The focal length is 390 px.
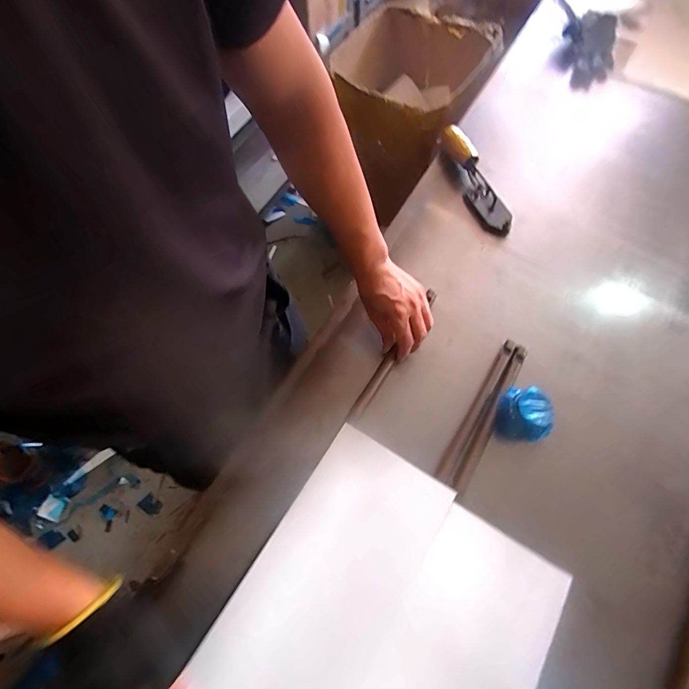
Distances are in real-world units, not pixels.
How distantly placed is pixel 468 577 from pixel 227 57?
0.705 m

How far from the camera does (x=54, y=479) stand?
50.5cm

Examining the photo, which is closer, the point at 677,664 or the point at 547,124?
the point at 677,664

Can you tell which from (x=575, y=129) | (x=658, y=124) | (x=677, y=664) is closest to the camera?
(x=677, y=664)

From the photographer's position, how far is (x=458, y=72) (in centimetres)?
155.6

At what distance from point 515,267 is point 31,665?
155.1 cm

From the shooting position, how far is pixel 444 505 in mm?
522

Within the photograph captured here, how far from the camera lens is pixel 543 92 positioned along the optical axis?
92.9 centimetres

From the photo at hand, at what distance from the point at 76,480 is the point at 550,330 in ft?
2.393

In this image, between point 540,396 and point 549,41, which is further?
point 549,41

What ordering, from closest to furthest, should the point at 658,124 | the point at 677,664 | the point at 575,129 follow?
1. the point at 677,664
2. the point at 658,124
3. the point at 575,129

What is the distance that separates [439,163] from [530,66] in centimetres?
46.6

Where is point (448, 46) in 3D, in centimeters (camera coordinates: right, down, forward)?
(41.1, -117.5, 152.5)

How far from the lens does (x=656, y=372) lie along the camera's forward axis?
23.49 inches

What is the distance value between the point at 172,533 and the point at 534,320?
25.01 inches

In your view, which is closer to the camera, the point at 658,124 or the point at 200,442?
the point at 200,442

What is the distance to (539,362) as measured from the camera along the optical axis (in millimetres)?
597

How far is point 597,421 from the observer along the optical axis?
0.568m

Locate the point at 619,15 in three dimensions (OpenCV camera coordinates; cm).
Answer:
(66.0, -78.7, 92.6)

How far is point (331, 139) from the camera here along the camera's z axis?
44.8cm

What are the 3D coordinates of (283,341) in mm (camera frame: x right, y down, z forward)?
(-105, -5, 662)

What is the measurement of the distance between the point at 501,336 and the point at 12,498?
70.0cm

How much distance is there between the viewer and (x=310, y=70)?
41.3 centimetres
